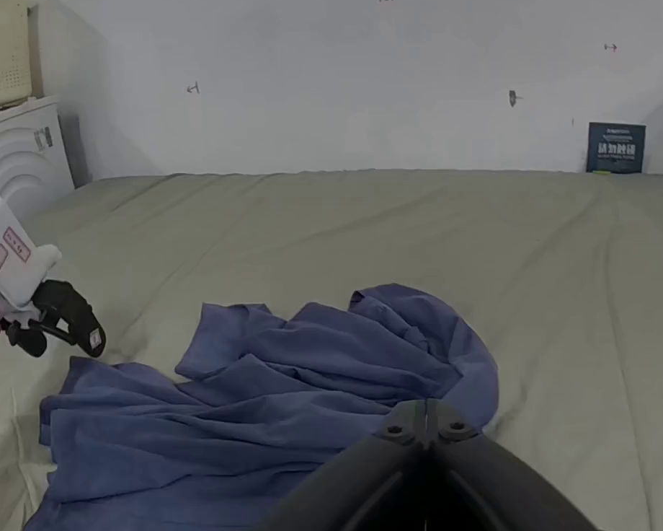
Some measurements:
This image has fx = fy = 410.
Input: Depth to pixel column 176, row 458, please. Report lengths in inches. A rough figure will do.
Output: 13 inches
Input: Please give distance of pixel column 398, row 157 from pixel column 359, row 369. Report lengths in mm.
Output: 866 millimetres
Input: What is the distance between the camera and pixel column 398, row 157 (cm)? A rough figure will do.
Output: 113 centimetres
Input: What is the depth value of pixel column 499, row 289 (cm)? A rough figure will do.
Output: 49 centimetres
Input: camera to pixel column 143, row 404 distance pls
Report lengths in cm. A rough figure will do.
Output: 37 centimetres
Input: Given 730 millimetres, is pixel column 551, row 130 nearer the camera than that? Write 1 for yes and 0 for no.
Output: 0
